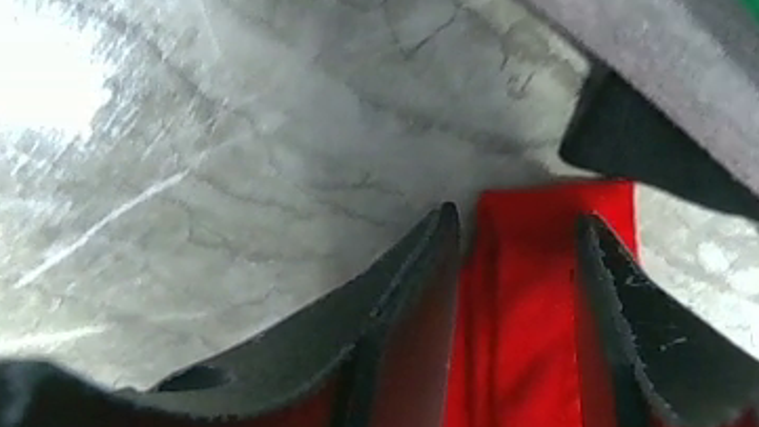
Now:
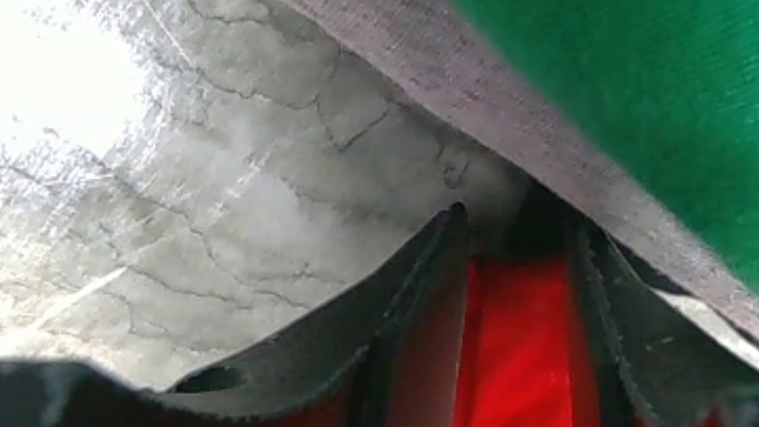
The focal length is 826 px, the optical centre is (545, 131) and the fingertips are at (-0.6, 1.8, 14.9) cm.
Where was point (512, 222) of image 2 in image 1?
[568, 136]
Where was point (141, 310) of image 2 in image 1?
[201, 217]
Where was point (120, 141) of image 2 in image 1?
[186, 38]
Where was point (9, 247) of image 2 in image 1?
[71, 145]
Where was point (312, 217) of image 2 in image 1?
[374, 125]
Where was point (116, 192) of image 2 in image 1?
[180, 91]
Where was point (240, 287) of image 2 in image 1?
[301, 196]
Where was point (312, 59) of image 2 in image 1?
out of view
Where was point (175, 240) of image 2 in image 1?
[237, 145]
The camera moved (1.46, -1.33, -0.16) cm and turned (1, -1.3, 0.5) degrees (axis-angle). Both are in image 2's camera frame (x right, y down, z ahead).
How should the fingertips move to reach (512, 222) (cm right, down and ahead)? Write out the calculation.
Match in image 1: (568, 136)
Lens distortion: small
With the camera's turn undone = (568, 136) rotated by (-1, 1.3, -0.5) degrees = (587, 150)
Disparity in x = 587 - 512 = 75 px
Pixels from centre = 587 - 545 = 42 px
Depth = (focal length * move right - pixels from centre * move ahead) / disparity = (826 * 1.46 - 42 * (-0.16)) / 75 = (1205.96 - (-6.72)) / 75 = 1212.68 / 75 = 16.2 cm
Right of the camera = (x - centre x) * depth / focal length = (512 - 545) * 16.2 / 826 = -0.6 cm
Down from the camera = (y - centre y) * depth / focal length = (222 - 131) * 16.2 / 826 = 1.8 cm
From the fingertips = (right, down, depth) - fingertips = (-0.6, 1.8, 16.2) - (-0.6, 1.8, 14.9) = (0.0, 0.0, 1.3) cm
Between the fingers? maybe
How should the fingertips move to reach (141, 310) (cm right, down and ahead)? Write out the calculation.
Match in image 1: (201, 217)
Lens distortion: small
With the camera's turn undone = (201, 217) rotated by (-1, 1.3, -0.5) degrees = (223, 234)
Disparity in x = 223 - 141 = 82 px
Pixels from centre = 223 - 545 = -322 px
Depth = (focal length * move right - pixels from centre * move ahead) / disparity = (826 * 1.46 - (-322) * (-0.16)) / 82 = (1205.96 - 51.52) / 82 = 1154.44 / 82 = 14.1 cm
Right of the camera = (x - centre x) * depth / focal length = (141 - 545) * 14.1 / 826 = -6.9 cm
Down from the camera = (y - centre y) * depth / focal length = (310 - 131) * 14.1 / 826 = 3.1 cm
From the fingertips = (right, down, depth) - fingertips = (-6.9, 3.1, 14.1) - (-0.6, 1.8, 14.9) = (-6.3, 1.3, -0.8) cm
Between the fingers? no
